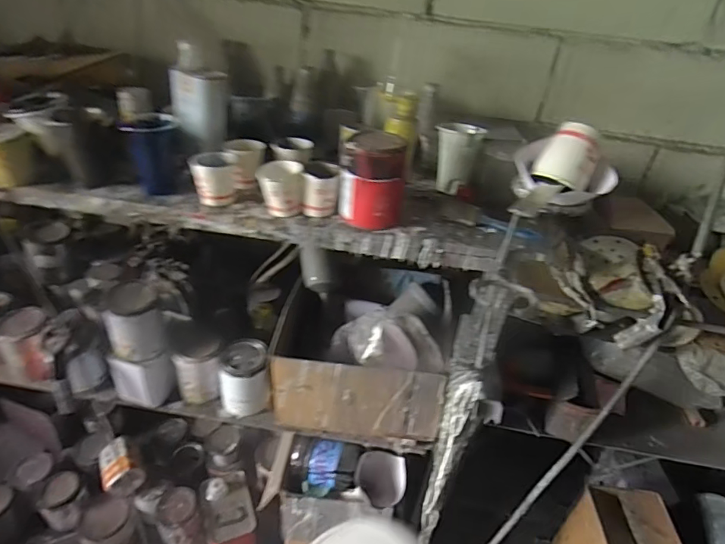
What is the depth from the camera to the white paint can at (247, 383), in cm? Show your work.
Edge pixels: (241, 339), (246, 416)
True span parallel to the image plane: about 17.3 cm
Span in pixels = sqrt((246 - 241)^2 + (416 - 339)^2) = 77 px
Focal length: about 470 px
Distance = focal length * true span / span in pixels = 470 * 17.3 / 77 = 105.6 cm
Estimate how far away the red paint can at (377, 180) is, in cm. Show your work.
Edge pixels: (375, 130), (370, 230)
True span parallel to the image plane: about 17.0 cm
Span in pixels = sqrt((375 - 370)^2 + (230 - 130)^2) = 100 px
Distance = focal length * true span / span in pixels = 470 * 17.0 / 100 = 79.9 cm
